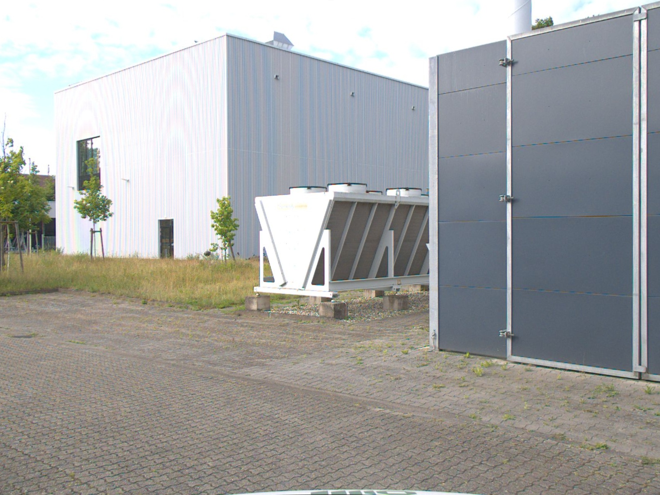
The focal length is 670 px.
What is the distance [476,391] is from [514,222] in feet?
6.89

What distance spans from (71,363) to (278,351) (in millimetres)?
2960

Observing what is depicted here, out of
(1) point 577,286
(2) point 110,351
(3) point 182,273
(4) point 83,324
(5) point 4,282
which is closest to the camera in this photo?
(1) point 577,286

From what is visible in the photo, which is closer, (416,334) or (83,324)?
(416,334)

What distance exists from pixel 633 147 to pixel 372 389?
12.0ft

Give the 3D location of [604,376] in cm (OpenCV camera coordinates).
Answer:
(295, 132, 718)

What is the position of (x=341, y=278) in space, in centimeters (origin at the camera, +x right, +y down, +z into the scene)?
(25, 64, 1449)

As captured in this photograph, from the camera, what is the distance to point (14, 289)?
2041 cm

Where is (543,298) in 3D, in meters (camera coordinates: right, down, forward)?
(2.46, 0.56, 7.69)

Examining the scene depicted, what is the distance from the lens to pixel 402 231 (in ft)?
50.1

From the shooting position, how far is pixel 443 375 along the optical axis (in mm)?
7577

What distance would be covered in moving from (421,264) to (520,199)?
868 centimetres

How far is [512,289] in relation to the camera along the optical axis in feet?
26.1

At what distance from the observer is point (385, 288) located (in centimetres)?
1480

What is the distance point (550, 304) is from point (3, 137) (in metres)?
20.3

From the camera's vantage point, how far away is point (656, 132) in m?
6.80

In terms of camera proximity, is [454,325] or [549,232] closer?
[549,232]

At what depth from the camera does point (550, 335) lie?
25.3 feet

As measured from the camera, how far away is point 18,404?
6.84 m

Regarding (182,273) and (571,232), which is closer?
(571,232)

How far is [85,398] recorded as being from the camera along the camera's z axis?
284 inches

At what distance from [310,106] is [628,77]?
43361 mm

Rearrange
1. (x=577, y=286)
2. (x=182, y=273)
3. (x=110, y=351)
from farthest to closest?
(x=182, y=273) → (x=110, y=351) → (x=577, y=286)
